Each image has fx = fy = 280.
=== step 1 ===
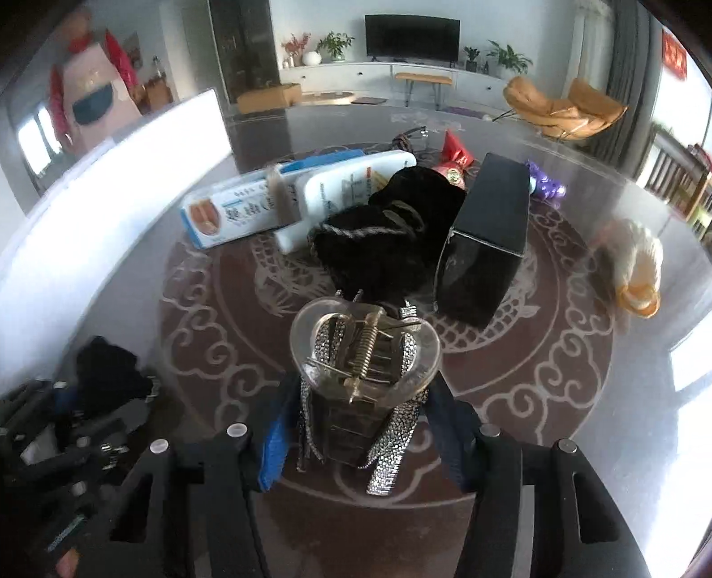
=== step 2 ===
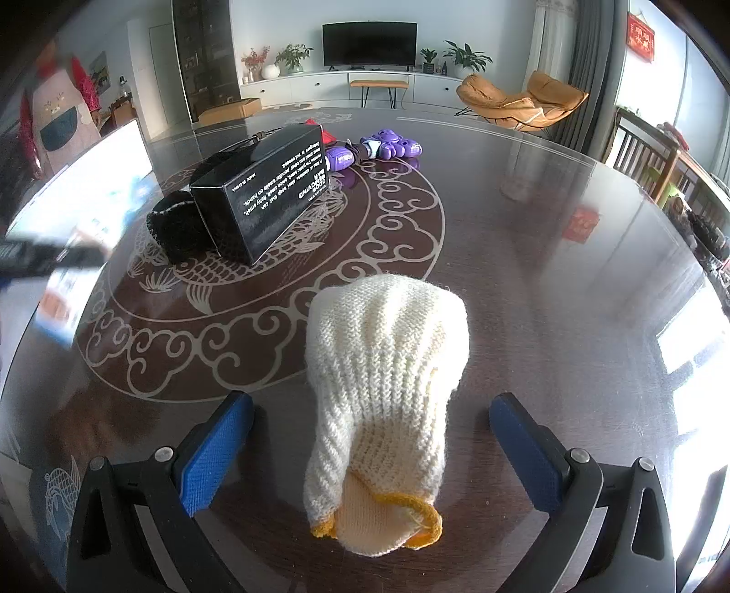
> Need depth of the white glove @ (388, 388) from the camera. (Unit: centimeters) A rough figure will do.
The z-distance from the camera to the white glove @ (388, 388) is 8 cm.
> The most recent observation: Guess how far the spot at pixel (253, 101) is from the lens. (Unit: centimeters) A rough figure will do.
The distance from the camera to the spot at pixel (253, 101) is 214 cm.
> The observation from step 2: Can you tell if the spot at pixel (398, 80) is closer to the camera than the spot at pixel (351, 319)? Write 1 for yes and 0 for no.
0
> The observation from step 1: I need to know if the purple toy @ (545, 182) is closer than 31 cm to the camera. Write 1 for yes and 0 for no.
1
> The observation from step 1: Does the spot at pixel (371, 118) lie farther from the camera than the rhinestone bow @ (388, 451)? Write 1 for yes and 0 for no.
1
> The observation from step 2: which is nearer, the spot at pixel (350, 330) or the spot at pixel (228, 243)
Between the spot at pixel (228, 243) and the spot at pixel (350, 330), the nearer to the camera turns out to be the spot at pixel (350, 330).
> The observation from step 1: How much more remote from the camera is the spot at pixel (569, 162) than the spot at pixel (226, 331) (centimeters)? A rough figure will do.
The distance from the camera to the spot at pixel (569, 162) minus the distance to the spot at pixel (226, 331) comes out to 15 cm.
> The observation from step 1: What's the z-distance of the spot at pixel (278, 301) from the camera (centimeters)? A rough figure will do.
Measured from the camera, the spot at pixel (278, 301) is 13 cm away.
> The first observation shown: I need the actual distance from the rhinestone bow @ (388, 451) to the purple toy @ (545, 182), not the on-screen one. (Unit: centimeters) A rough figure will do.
The distance of the rhinestone bow @ (388, 451) from the purple toy @ (545, 182) is about 25 cm.
